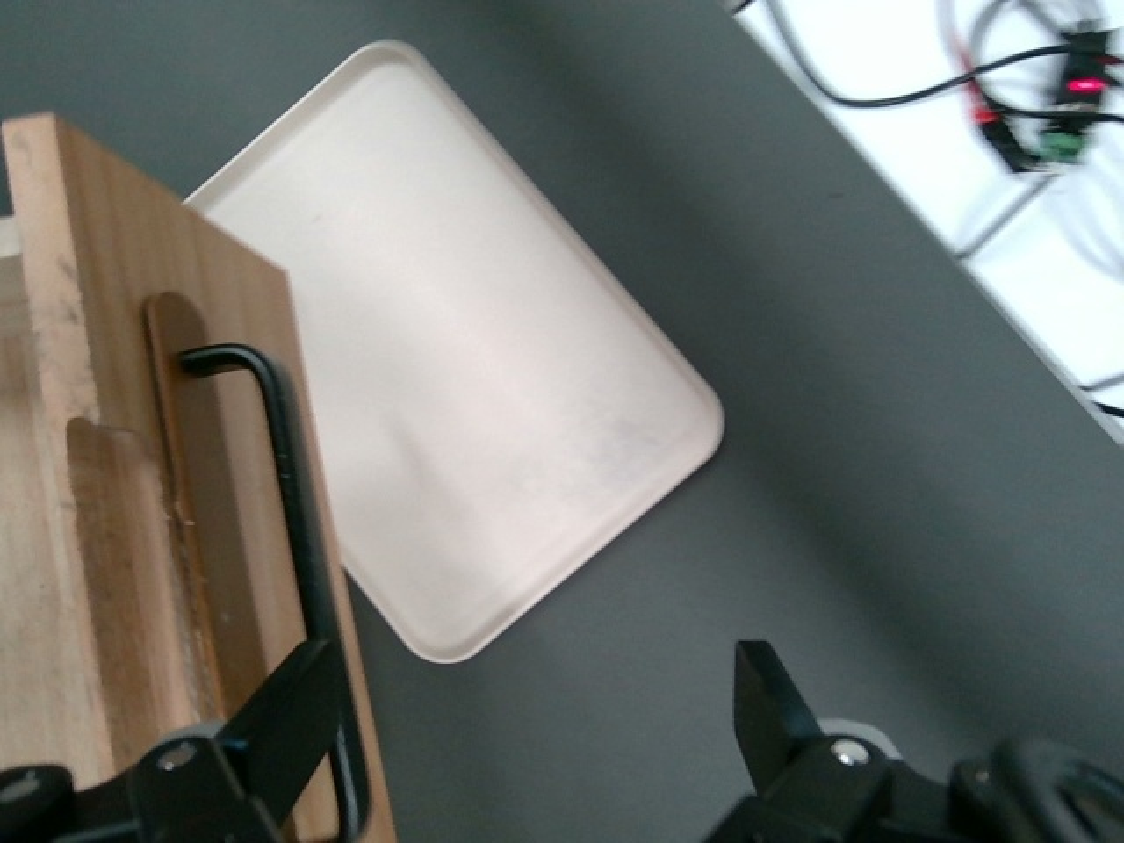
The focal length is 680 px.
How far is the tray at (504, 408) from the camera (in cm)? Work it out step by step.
Real size ≈ 39.3 cm
Edge pixels: (246, 149), (591, 555)
Apparent size = √((591 − 246)² + (555 − 149)²) = 533 px
Depth = focal length × real size ÷ apparent size = 680 × 39.3 ÷ 533 = 50.1 cm
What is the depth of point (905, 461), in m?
0.46
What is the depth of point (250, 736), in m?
0.11
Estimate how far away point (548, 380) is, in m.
0.48
